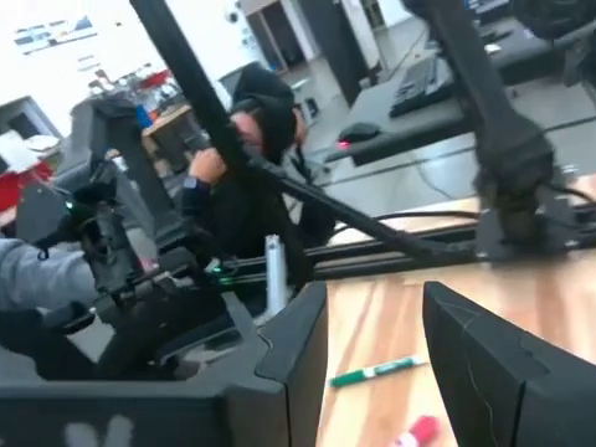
Q1. How much distance separates the camera from pixel (273, 277)? Roughly is fine.
A1. It's about 26 inches away.

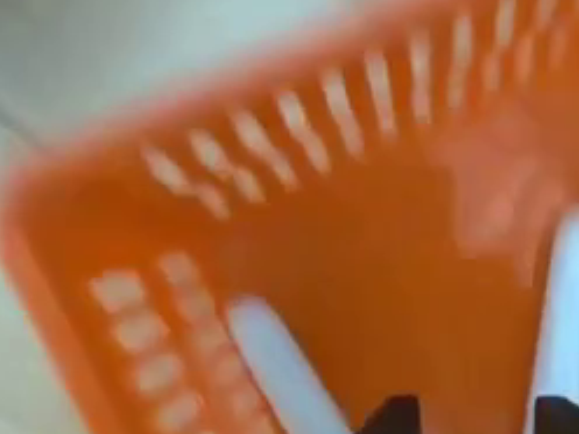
Q2. How much distance separates the camera from pixel (440, 129)? Roughly is fine.
A2. It's about 6 inches away.

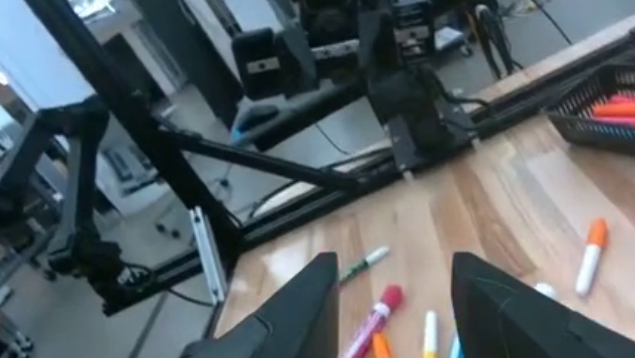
Q3. How much distance separates the camera from pixel (193, 184)? Roughly is fine.
A3. It's about 29 inches away.

